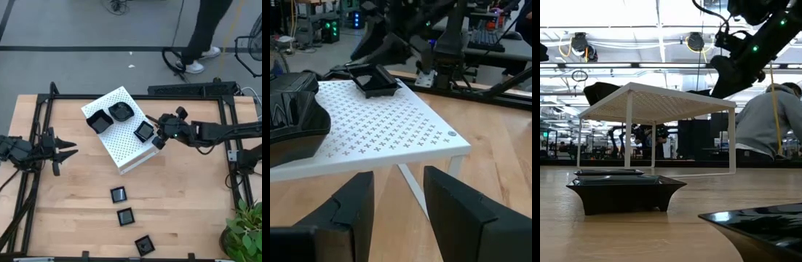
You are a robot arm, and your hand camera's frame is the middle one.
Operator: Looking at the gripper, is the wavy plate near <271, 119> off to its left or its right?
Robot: left
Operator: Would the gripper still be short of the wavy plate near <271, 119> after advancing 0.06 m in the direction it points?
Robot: yep
